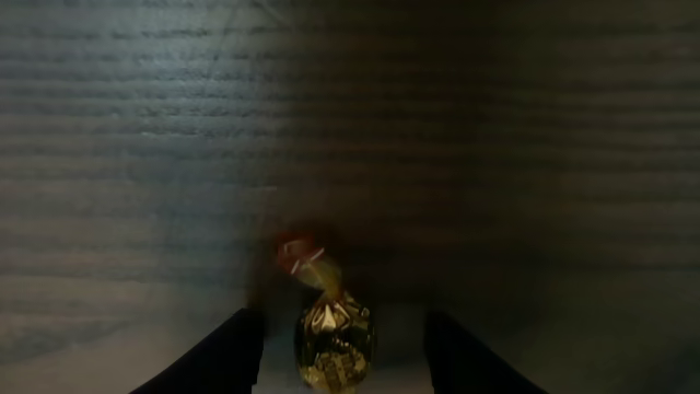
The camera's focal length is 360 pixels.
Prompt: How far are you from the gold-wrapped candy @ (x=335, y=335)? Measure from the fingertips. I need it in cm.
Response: 1.7 centimetres

